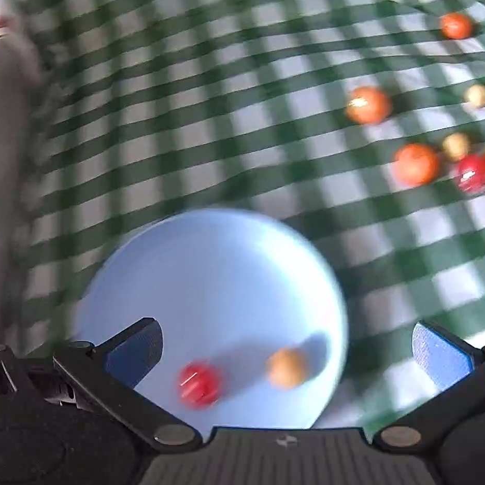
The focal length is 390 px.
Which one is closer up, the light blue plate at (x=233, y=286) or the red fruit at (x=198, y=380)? red fruit
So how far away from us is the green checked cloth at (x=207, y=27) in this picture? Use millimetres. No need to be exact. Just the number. 451
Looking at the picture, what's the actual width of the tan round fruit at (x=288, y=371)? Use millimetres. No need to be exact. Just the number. 26
